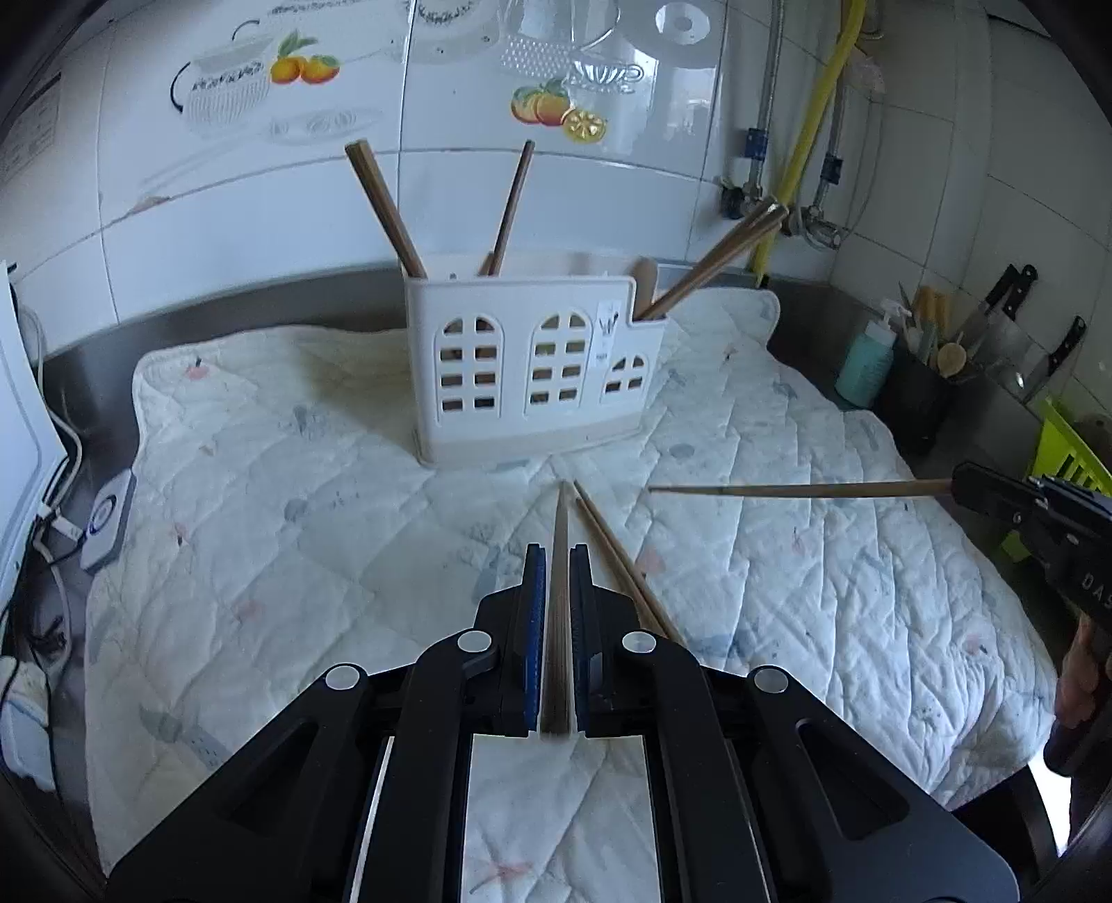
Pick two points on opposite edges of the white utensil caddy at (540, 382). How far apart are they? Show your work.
Real size: about 15.4 cm
Opposite edges: (531, 254), (546, 453)
Size in pixels = sqrt((546 - 531)^2 + (453 - 254)^2) = 200 px
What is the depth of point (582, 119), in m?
0.33
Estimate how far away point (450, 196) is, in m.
0.34
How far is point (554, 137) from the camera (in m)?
0.33
